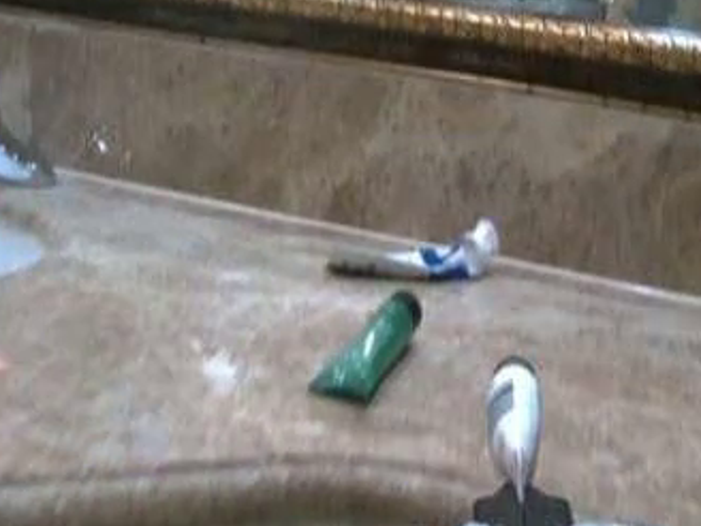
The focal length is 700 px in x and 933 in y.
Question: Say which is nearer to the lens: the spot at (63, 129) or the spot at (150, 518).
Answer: the spot at (150, 518)

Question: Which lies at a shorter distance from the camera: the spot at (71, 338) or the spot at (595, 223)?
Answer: The spot at (71, 338) is nearer.

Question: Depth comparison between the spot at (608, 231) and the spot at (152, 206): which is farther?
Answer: It's the spot at (152, 206).

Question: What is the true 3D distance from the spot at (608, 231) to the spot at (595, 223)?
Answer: The distance is about 0.014 m.

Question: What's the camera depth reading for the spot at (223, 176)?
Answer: I'd estimate 0.779 m.

